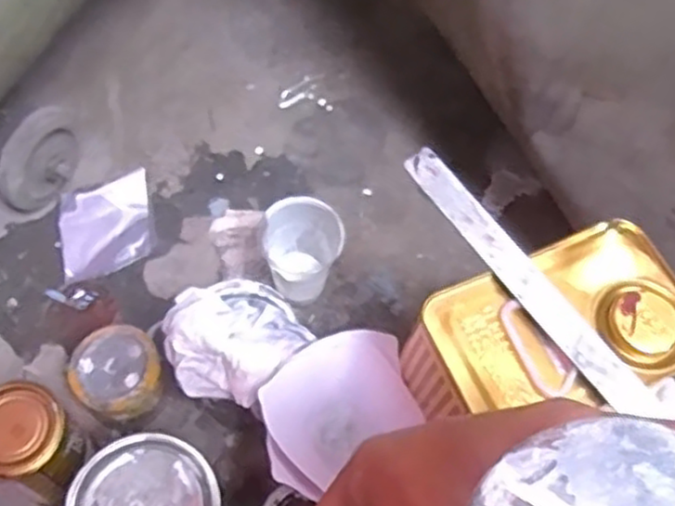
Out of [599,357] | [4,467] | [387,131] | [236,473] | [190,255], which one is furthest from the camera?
[387,131]

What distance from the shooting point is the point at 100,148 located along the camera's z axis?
0.803 metres

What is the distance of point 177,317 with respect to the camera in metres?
0.567

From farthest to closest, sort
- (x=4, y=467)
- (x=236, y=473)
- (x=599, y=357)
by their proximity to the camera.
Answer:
(x=236, y=473) → (x=4, y=467) → (x=599, y=357)

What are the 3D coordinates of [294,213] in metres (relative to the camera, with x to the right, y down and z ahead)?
(-0.040, -0.037, 0.685)

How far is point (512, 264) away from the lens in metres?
0.480

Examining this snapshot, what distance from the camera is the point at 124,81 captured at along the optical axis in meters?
0.832

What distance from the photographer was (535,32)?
0.588 m

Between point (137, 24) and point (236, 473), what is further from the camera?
point (137, 24)

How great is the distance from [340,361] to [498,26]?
11.95 inches

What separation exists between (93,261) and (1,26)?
0.956 ft

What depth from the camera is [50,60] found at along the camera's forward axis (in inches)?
32.35

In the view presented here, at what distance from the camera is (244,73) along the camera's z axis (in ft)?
2.882

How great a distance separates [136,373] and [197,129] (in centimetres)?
31.3

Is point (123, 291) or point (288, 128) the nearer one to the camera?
point (123, 291)

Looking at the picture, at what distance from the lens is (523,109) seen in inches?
25.27

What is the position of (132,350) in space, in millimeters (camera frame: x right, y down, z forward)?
(-178, 84, 631)

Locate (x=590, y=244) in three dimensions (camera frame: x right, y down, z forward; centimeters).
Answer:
(16.6, -0.6, 49.5)

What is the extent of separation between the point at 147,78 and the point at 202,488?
1.640 ft

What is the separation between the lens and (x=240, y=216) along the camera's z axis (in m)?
0.780

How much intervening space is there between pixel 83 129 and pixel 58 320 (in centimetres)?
22.0

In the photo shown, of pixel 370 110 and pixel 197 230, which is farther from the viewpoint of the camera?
pixel 370 110
